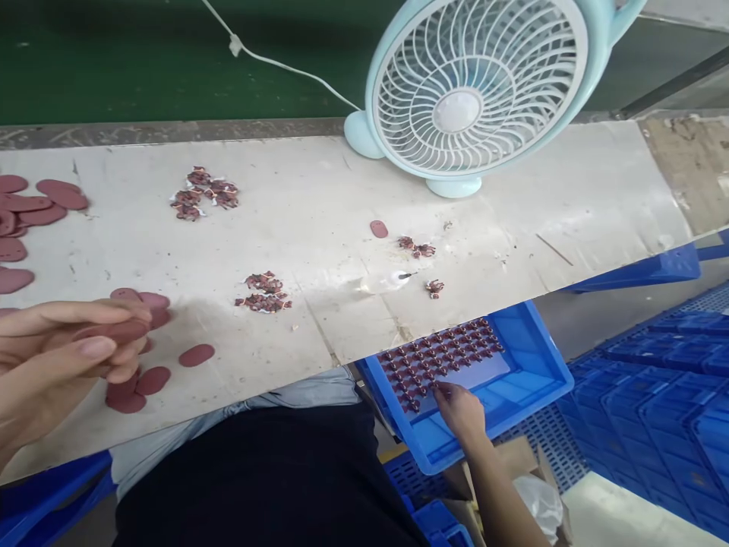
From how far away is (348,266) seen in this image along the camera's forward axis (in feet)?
1.044

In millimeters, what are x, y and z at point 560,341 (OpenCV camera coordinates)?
(1266, 595, 1627)

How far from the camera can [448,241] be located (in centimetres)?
38.0

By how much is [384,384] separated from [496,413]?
0.314m

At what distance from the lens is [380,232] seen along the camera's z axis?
34.3 centimetres

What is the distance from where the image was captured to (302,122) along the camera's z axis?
33.4 cm

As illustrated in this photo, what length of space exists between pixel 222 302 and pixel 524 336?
68.0 cm

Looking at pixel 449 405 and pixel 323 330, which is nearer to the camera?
pixel 323 330

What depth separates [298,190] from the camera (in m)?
0.318

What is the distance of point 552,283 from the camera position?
440 mm

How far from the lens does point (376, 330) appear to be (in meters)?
0.313

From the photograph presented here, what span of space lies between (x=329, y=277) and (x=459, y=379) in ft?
1.714

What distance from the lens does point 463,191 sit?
0.369 m

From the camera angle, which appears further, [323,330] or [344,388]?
[344,388]

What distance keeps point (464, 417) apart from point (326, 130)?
68.6cm

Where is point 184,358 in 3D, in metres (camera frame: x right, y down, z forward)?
(-0.197, 0.122, 0.241)

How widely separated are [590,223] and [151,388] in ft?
2.535

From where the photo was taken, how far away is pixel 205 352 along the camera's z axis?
248 millimetres

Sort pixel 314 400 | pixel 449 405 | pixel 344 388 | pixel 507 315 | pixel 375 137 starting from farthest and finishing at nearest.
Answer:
pixel 507 315, pixel 449 405, pixel 344 388, pixel 314 400, pixel 375 137

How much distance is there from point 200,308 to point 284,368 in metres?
0.133

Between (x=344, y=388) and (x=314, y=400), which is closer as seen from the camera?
(x=314, y=400)

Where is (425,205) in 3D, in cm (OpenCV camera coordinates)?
(9.2, -13.8, 38.0)

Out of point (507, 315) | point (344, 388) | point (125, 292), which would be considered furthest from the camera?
point (507, 315)
